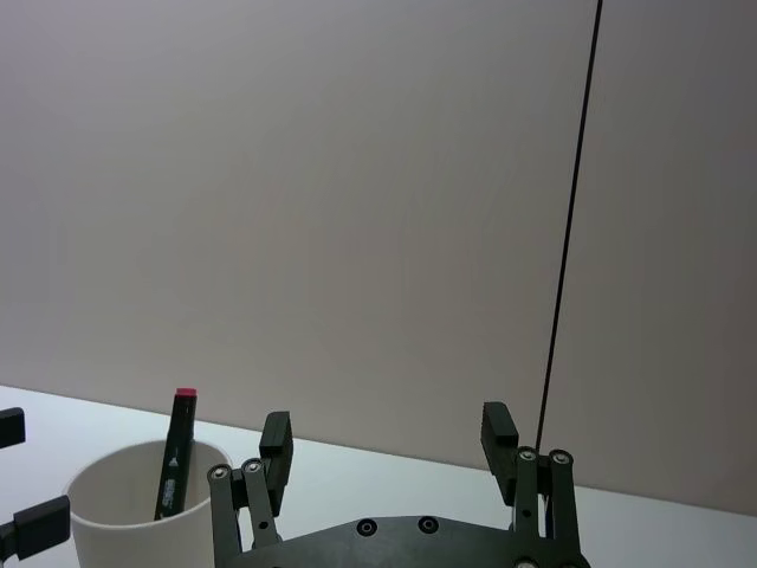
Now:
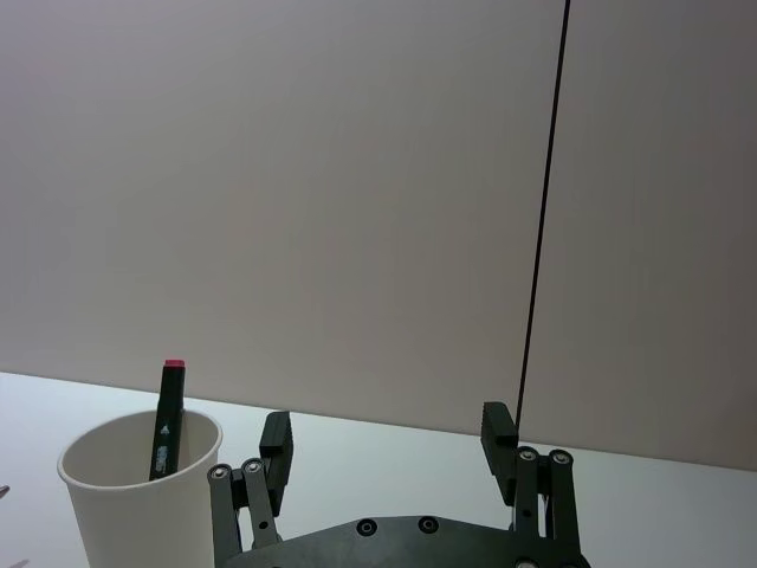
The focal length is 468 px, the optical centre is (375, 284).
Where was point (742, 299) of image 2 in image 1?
out of view
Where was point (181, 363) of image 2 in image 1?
[193, 392]
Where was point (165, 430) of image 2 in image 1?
[173, 462]
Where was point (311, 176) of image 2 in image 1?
[326, 202]
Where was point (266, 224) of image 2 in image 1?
[279, 248]
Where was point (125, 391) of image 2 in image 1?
[130, 411]
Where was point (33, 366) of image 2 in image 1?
[38, 383]
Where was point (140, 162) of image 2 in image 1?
[155, 183]
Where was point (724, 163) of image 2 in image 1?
out of view
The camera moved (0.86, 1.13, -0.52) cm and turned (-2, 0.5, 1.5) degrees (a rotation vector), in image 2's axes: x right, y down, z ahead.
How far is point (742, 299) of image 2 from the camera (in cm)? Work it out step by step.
Match in image 1: out of view, so can't triangulate
Depth by eye ~ 43.0 cm
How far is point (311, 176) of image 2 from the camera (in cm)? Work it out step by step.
Match in image 1: (326, 202)
Lens distortion: small
Corrected for the turn = (326, 202) rotated by (2, -0.5, -1.5) degrees = (319, 186)
Shift in y = 186 - 176 = 10 px
Pixels from centre = 186 - 284 = -98 px
Depth = (focal length * move down - pixels from centre * move ahead) / shift = (468 * 1.13 - (-98) * (-0.52)) / 10 = (528.84 - 50.96) / 10 = 477.88 / 10 = 47.8 cm
